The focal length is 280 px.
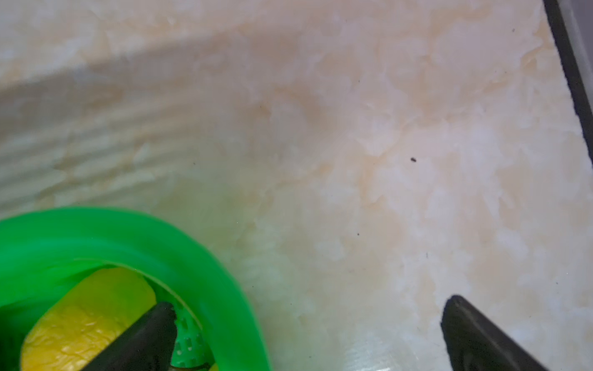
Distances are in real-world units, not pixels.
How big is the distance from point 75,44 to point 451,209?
0.277 meters

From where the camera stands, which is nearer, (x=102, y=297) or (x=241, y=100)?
(x=102, y=297)

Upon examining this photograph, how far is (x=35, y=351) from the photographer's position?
5.40 inches

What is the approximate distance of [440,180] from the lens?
19.3 centimetres

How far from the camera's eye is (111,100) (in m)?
0.189

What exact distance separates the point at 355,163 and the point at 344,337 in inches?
4.17

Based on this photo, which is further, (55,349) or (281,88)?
(281,88)

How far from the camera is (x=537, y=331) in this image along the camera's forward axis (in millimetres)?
197

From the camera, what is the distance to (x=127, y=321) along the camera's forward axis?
144mm

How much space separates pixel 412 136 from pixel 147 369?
182 millimetres

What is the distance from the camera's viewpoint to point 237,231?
19.1cm

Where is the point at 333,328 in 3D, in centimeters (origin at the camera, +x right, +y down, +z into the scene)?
(2.4, 8.5, 19.0)

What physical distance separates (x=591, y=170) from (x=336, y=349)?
8.60 inches

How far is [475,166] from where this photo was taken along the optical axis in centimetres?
19.4

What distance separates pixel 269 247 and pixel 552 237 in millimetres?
200

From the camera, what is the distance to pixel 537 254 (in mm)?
196

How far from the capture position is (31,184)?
0.189 meters

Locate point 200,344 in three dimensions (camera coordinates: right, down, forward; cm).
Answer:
(-5.7, 8.8, 18.3)

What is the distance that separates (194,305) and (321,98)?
0.142 meters

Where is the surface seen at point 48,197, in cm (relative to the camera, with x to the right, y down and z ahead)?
(-15.9, 0.6, 19.0)

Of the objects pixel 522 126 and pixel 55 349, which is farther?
pixel 522 126
